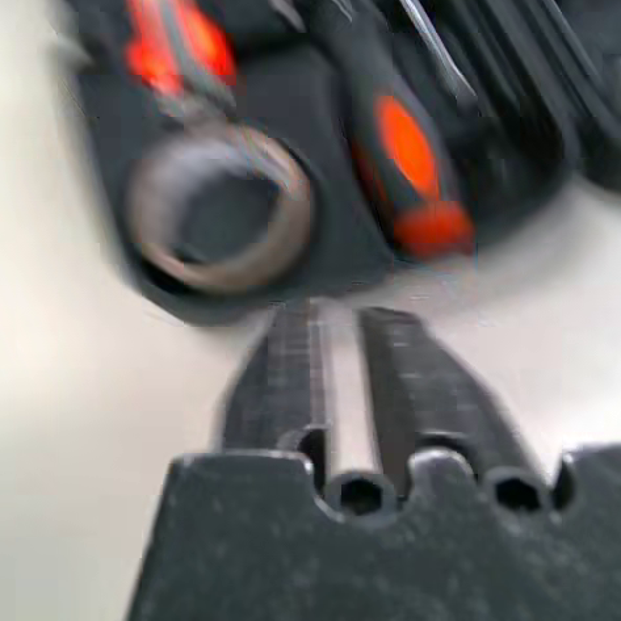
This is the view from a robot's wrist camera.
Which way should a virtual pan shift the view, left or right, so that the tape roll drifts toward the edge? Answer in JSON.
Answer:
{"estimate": "right"}
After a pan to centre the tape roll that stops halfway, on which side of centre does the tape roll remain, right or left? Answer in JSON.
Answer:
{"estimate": "left"}
